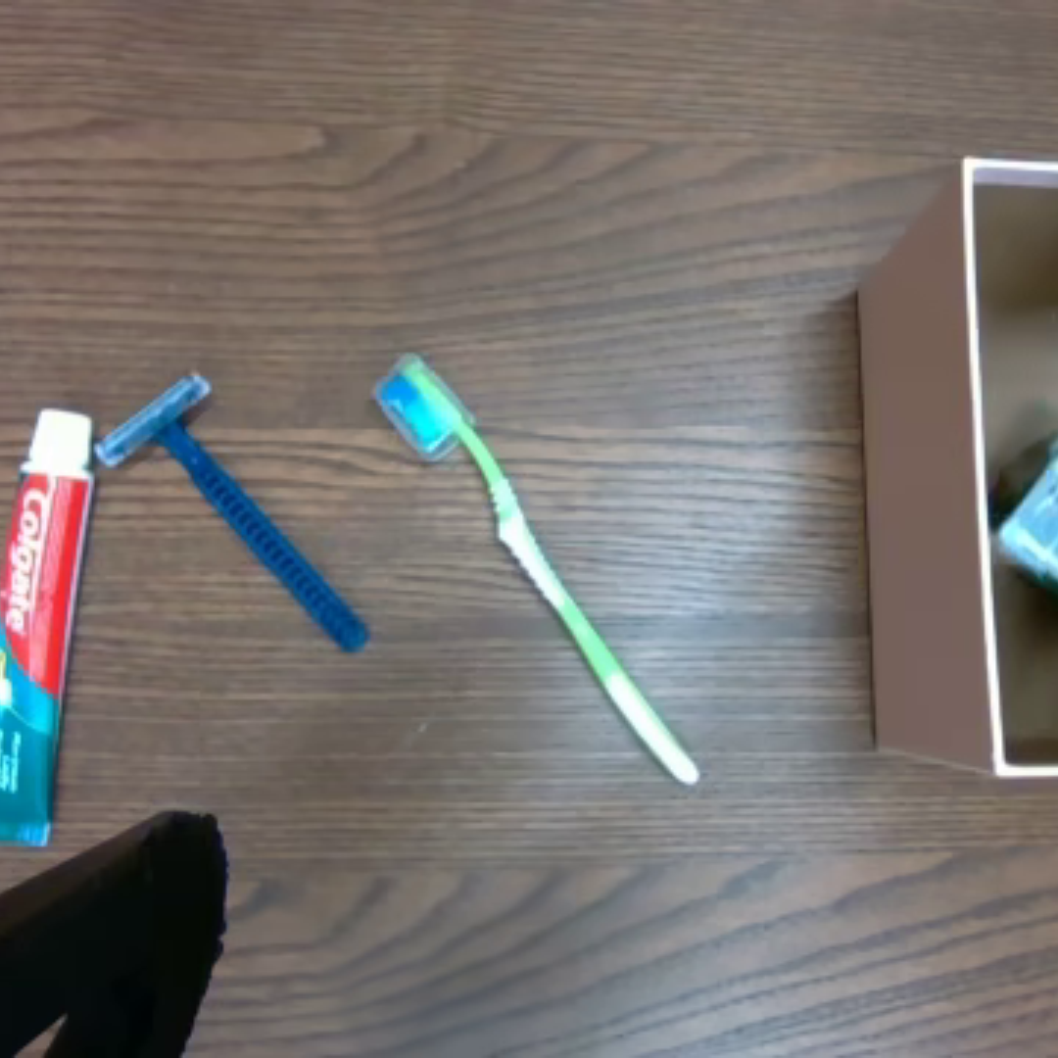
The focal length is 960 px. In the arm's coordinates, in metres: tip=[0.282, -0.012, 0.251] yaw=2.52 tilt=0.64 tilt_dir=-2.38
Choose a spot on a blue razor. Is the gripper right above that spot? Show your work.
Blue razor: pixel (157, 421)
Going straight down, the gripper lands at: (572, 741)
Gap right in the picture ≈ -0.148 m
Gap up in the picture ≈ 0.109 m
Picture right, in the arm's axes = (cos(yaw), sin(yaw)) = (cos(2.52), sin(2.52)) = (-0.813, 0.582)
Picture up, in the arm's axes = (-sin(yaw), cos(yaw)) = (-0.582, -0.813)
Move = gap right × picture right + gap up × picture up = -0.148 × (-0.813, 0.582) + 0.109 × (-0.582, -0.813) = (0.057, -0.175) m
Goal = tip + move = (0.282, -0.012) + (0.057, -0.175) = (0.339, -0.187) m
Length of the move = √(0.057² + (-0.175)²) = 0.184 m
Lined up (within 0.02 m)? 0.184 ≥ 0.02, so no
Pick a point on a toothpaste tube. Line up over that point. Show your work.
Toothpaste tube: pixel (7, 789)
Going straight down, the gripper lands at: (572, 741)
Gap right in the picture ≈ -0.185 m
Gap up in the picture ≈ -0.016 m
Picture right, in the arm's axes = (cos(yaw), sin(yaw)) = (cos(2.52), sin(2.52)) = (-0.813, 0.582)
Picture up, in the arm's axes = (-sin(yaw), cos(yaw)) = (-0.582, -0.813)
Move = gap right × picture right + gap up × picture up = -0.185 × (-0.813, 0.582) + (-0.016) × (-0.582, -0.813) = (0.160, -0.095) m
Goal = tip + move = (0.282, -0.012) + (0.160, -0.095) = (0.442, -0.107) m
Length of the move = √(0.160² + (-0.095)²) = 0.186 m
Already lined up (within 0.02 m)? 0.186 ≥ 0.02, so no
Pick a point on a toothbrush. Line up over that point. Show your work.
Toothbrush: pixel (424, 409)
Going straight down, the gripper lands at: (572, 741)
Gap right in the picture ≈ -0.057 m
Gap up in the picture ≈ 0.119 m
Picture right, in the arm's axes = (cos(yaw), sin(yaw)) = (cos(2.52), sin(2.52)) = (-0.813, 0.582)
Picture up, in the arm's axes = (-sin(yaw), cos(yaw)) = (-0.582, -0.813)
Move = gap right × picture right + gap up × picture up = -0.057 × (-0.813, 0.582) + 0.119 × (-0.582, -0.813) = (-0.023, -0.130) m
Goal = tip + move = (0.282, -0.012) + (-0.023, -0.130) = (0.259, -0.142) m
Length of the move = √((-0.023)² + (-0.130)²) = 0.132 m
Already lined up (within 0.02 m)? 0.132 ≥ 0.02, so no
